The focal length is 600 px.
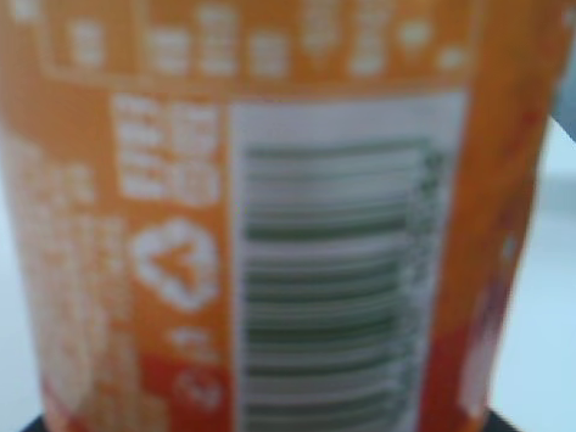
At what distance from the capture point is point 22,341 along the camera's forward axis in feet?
0.79

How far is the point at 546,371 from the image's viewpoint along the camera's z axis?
0.23 m

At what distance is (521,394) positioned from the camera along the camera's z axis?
21.9 cm

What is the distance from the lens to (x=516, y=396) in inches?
8.58

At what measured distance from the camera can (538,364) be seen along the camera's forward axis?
0.23 m

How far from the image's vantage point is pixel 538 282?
0.920 ft

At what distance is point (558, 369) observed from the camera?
0.759 feet

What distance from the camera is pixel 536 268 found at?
0.953ft

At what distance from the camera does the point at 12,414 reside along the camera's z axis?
0.21 meters
